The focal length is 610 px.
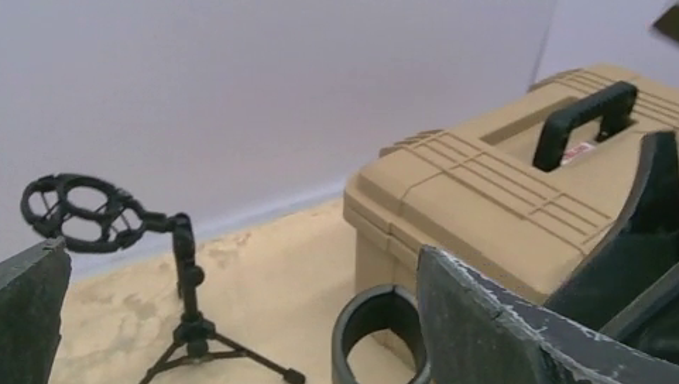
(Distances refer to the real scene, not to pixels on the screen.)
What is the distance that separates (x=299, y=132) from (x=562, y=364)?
0.760m

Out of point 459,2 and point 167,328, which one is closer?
point 167,328

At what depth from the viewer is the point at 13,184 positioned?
2.109 ft

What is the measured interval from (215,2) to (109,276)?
0.356 metres

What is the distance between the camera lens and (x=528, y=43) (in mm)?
996

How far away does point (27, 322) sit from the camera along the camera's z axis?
0.116 meters

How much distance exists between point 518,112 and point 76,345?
1.782 ft

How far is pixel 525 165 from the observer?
58.3cm

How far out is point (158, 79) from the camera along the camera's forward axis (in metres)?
0.672

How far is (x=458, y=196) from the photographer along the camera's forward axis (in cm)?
54.3

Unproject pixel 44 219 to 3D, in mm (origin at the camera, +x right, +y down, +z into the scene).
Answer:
(-229, 22, 449)

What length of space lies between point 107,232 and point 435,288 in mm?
411

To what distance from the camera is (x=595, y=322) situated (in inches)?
11.25

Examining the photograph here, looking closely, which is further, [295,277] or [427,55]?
[427,55]

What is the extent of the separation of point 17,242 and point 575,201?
1.965ft

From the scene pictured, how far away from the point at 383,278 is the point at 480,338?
1.698 ft

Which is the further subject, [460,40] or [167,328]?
[460,40]

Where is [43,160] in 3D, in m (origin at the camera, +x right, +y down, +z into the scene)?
(-0.333, -0.035, 0.648)

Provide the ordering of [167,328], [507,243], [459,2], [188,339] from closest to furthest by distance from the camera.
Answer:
[507,243] < [188,339] < [167,328] < [459,2]

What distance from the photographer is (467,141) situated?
2.012 feet

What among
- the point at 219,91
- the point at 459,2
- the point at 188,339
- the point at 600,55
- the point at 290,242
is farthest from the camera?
the point at 600,55

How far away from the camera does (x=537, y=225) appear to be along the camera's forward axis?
514 mm

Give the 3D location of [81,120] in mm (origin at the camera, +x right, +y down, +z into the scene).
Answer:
(-289, -79, 647)
